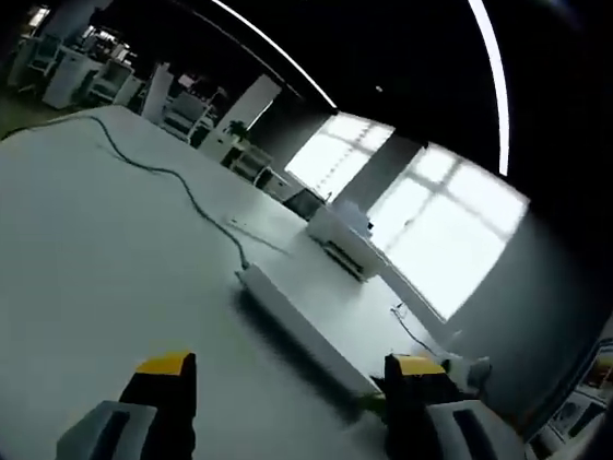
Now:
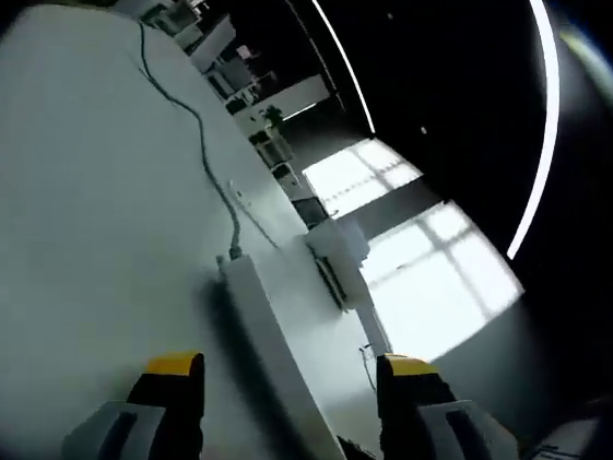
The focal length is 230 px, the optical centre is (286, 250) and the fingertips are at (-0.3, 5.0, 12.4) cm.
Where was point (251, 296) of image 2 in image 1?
[271, 296]
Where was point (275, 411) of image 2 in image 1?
[317, 370]
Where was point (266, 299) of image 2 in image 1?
[284, 298]
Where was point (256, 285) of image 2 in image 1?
[272, 288]
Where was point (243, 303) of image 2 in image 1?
[266, 301]
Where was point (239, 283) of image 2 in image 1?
[258, 288]
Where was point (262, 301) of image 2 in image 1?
[282, 299]
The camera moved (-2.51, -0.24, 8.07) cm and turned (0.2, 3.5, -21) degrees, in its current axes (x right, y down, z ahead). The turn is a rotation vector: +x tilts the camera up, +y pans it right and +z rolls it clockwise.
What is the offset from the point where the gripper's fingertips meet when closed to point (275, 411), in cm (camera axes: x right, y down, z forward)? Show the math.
In image 1: (317, 370)
Lens distortion: too large to triangulate
Estimated depth ≈ 18.2 cm
Right of the camera ≈ -1.0 cm
Down from the camera ≈ 15.5 cm
From the fingertips = (right, down, depth) - fingertips = (-1.0, 15.5, 18.2) - (-0.3, 5.0, 12.4) = (-0.7, 10.5, 5.8) cm
Between the fingers? no
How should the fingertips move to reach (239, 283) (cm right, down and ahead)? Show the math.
In image 1: (258, 288)
Lens distortion: small
With the camera's turn undone = (258, 288) rotated by (-0.2, -3.5, 21) degrees = (232, 274)
Shift in y = 274 - 283 = -9 px, too small to triangulate
Estimated depth ≈ 17.2 cm
Right of the camera = (x - centre x) * depth / focal length = (239 - 286) * 17.2 / 230 = -3.5 cm
Down from the camera = (y - centre y) * depth / focal length = (283 - 250) * 17.2 / 230 = 2.5 cm
From the fingertips = (right, down, depth) - fingertips = (-3.5, 2.5, 17.2) - (-0.3, 5.0, 12.4) = (-3.2, -2.5, 4.8) cm
Between the fingers? no
